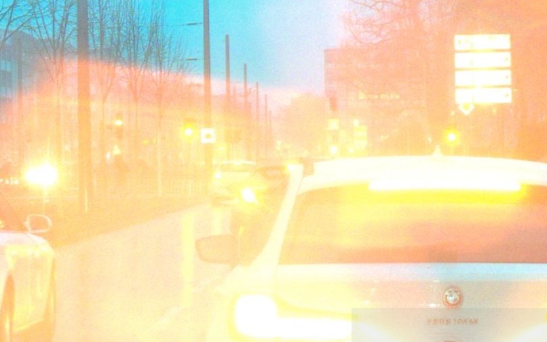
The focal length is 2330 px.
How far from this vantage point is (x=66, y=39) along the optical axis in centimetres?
5191

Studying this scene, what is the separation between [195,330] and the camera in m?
8.16

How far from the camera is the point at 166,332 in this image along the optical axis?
8277 millimetres

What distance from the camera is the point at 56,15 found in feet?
138

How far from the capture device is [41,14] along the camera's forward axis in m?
42.2
